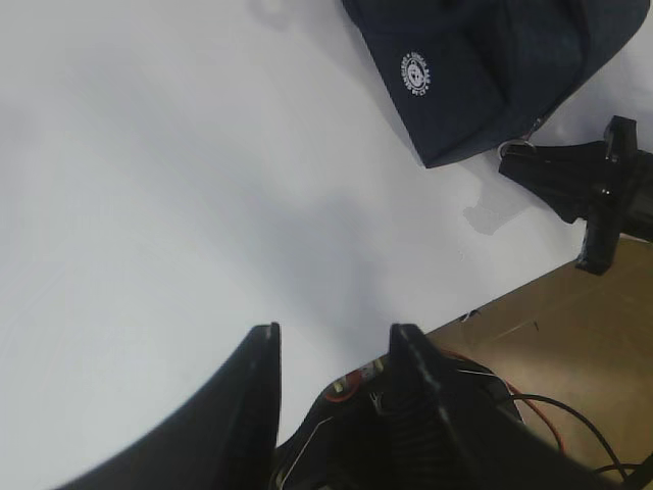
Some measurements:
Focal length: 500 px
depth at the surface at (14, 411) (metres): 0.346
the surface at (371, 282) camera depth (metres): 0.400
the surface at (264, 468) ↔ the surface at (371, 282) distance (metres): 0.304
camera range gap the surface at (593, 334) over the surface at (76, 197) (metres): 0.807
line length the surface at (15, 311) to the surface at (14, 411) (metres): 0.068
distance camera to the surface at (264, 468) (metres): 0.099
